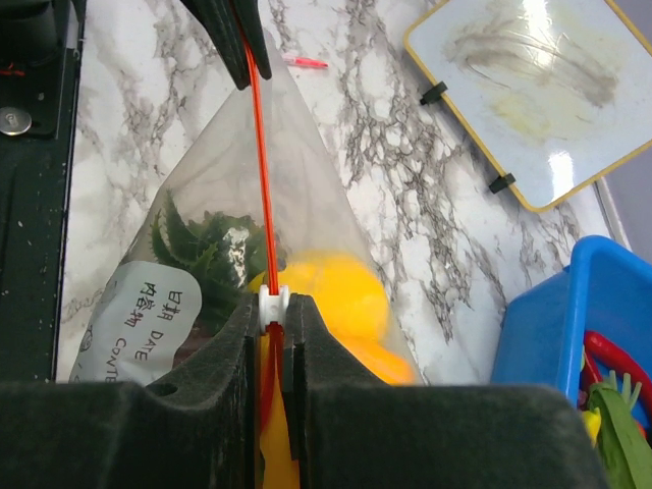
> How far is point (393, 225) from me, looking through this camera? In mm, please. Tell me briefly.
From the lens, point (393, 225) is about 510 millimetres away.
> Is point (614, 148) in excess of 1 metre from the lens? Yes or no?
no
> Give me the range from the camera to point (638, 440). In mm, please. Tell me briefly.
Seen from the camera, point (638, 440) lies at a depth of 437 millimetres.
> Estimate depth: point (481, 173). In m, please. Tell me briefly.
Along the camera's viewing axis, point (481, 173) is 0.60 metres out.
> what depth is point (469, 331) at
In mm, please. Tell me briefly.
In this image, the depth of point (469, 331) is roughly 500 millimetres.
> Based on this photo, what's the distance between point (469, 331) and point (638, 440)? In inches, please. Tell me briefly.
As the crow flies, point (469, 331) to point (638, 440) is 7 inches.
